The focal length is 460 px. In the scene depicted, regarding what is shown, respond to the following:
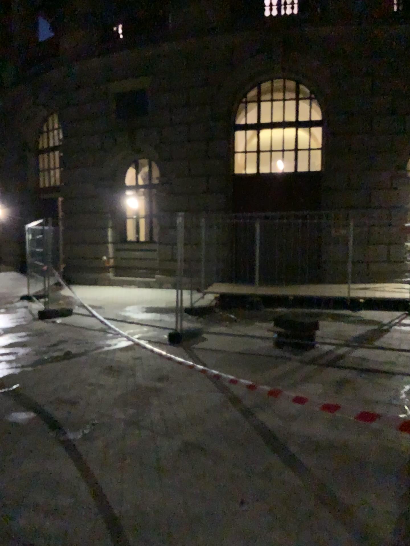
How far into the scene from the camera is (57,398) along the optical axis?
423cm

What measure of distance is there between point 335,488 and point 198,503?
844 mm

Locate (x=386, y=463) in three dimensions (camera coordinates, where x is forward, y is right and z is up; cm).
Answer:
(313, 125, -134)

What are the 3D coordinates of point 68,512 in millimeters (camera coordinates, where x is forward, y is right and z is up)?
(2461, -730, -1318)

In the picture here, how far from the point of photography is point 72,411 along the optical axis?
3918 millimetres

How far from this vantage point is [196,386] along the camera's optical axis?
189 inches

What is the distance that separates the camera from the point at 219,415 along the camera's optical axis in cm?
392

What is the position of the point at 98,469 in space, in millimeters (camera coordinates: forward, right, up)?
(2922, -676, -1293)

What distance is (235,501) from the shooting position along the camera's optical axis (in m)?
2.61

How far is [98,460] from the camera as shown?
3035 mm

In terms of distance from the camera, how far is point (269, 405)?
423cm

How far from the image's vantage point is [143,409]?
13.1 ft

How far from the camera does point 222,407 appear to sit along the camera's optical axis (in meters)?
4.13

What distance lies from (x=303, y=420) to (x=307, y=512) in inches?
56.0
